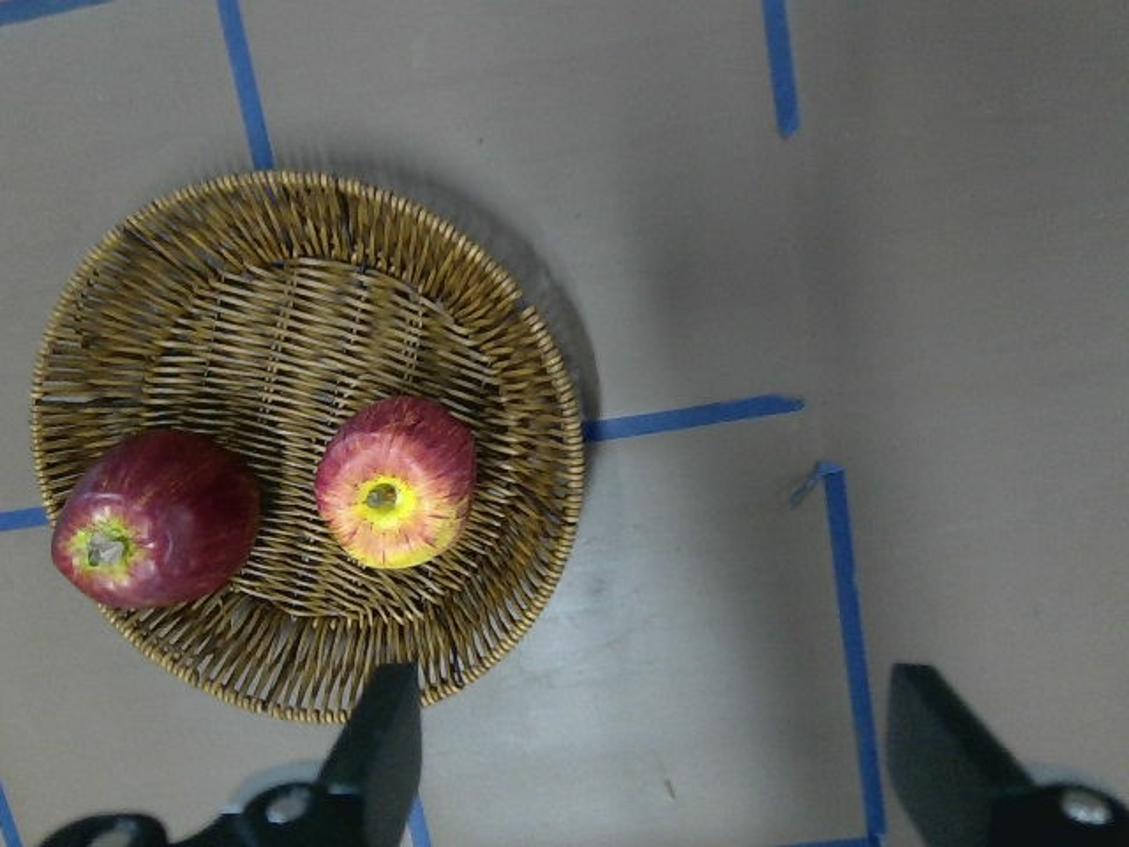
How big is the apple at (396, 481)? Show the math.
Physical size: about 6.8 cm
Edge pixels: (396, 397), (396, 567)
Apparent size = 567 - 397 = 170 px
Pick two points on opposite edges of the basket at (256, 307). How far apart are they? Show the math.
Physical size: about 24.4 cm
Edge pixels: (168, 196), (452, 692)
Apparent size = sqrt((452 - 168)^2 + (692 - 196)^2) = 572 px
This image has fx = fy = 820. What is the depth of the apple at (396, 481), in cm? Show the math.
Depth = focal length * physical size / apparent size = 820 * 6.8 / 170 = 32.8 cm
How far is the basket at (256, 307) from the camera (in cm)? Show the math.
Depth = focal length * physical size / apparent size = 820 * 24.4 / 572 = 35.0 cm
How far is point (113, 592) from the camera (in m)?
0.319
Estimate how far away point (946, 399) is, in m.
0.365
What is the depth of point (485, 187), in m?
0.355
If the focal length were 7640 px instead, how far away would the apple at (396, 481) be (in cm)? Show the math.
Depth = focal length * physical size / apparent size = 7640 * 6.8 / 170 = 305.6 cm
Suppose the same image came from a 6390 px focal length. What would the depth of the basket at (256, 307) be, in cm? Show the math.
Depth = focal length * physical size / apparent size = 6390 * 24.4 / 572 = 272.6 cm
